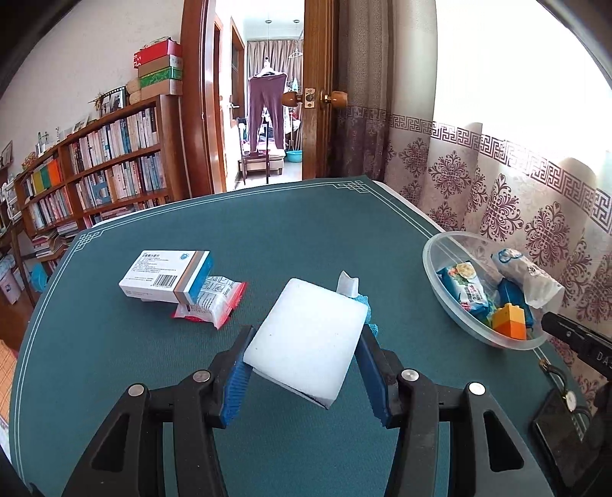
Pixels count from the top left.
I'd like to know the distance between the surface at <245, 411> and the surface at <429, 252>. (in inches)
approx. 11.0in
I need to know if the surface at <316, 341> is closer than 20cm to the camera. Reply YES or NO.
YES
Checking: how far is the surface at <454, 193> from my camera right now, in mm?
approx. 564mm
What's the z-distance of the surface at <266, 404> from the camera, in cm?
approx. 17.1cm
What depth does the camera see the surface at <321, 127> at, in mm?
approx. 613mm
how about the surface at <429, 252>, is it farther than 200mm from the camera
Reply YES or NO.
YES
